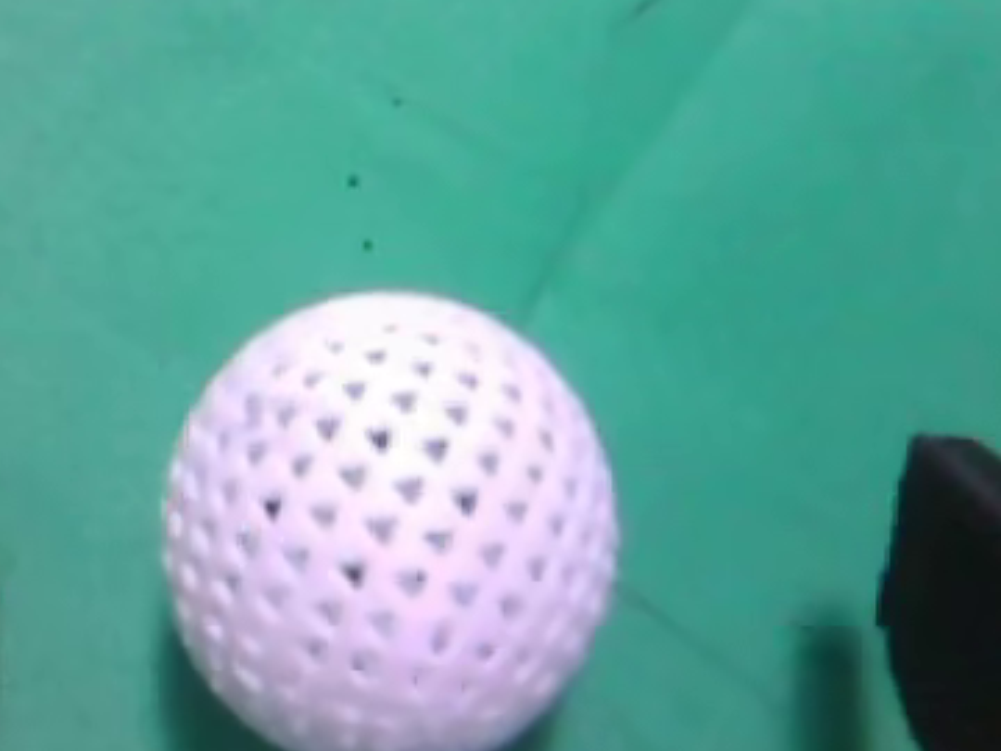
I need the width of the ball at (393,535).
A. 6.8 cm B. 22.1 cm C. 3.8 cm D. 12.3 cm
C
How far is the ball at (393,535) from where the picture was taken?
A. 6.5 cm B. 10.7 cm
B
